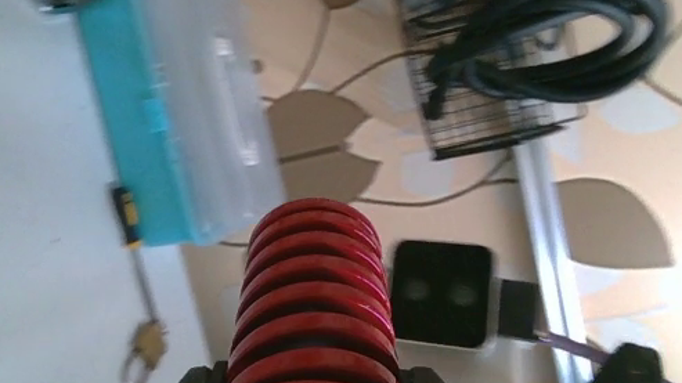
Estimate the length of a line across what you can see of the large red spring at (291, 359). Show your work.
Real size ≈ 2.7 cm
Edges: (230, 359), (396, 359)
Size in pixels = 396 - 230 = 166 px
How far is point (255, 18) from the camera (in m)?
0.634
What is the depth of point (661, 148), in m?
0.560
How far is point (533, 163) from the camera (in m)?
0.574
